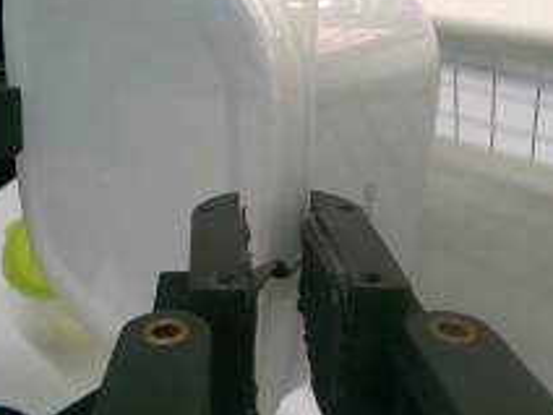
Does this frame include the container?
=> yes
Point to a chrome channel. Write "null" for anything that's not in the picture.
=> null
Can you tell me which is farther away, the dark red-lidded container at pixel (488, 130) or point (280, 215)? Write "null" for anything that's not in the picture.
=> null
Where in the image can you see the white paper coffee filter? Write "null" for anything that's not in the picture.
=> null
